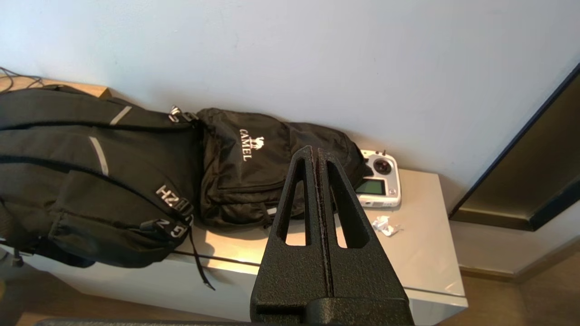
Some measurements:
**Question:** Which sits closer to the camera, pixel 217,231 or pixel 419,25, in this frame?
Options: pixel 419,25 | pixel 217,231
**Answer:** pixel 419,25

**Question:** Work out how far pixel 41,31 is from the camera's viewpoint.
Options: 0.465 m | 0.655 m | 0.921 m | 1.295 m
**Answer:** 0.655 m

**Question:** please estimate depth for pixel 421,219
Options: 0.713 m | 0.333 m
**Answer:** 0.713 m

**Question:** How far is pixel 168,202 from me, looking through this camera?
Options: 0.271 m | 0.143 m | 0.982 m | 0.516 m
**Answer:** 0.516 m

